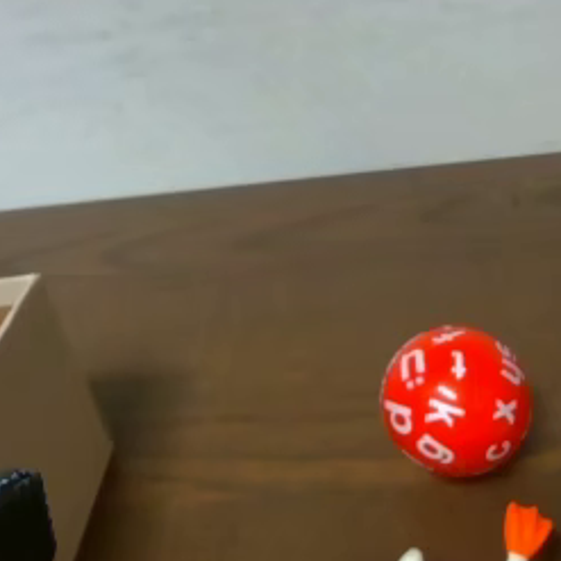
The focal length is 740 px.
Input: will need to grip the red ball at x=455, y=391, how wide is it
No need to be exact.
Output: 6 centimeters.
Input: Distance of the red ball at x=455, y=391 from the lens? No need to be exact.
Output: 28 centimeters.
